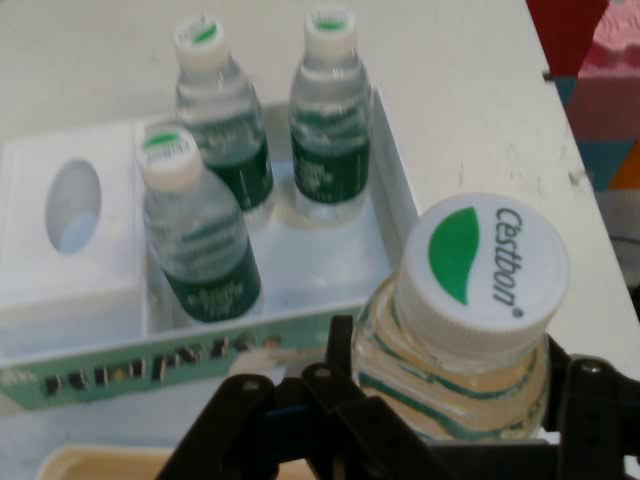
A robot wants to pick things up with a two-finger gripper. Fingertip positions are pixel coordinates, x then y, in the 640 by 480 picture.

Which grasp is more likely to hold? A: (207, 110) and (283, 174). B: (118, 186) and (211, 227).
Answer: B

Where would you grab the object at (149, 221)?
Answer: [[129, 204], [226, 173]]

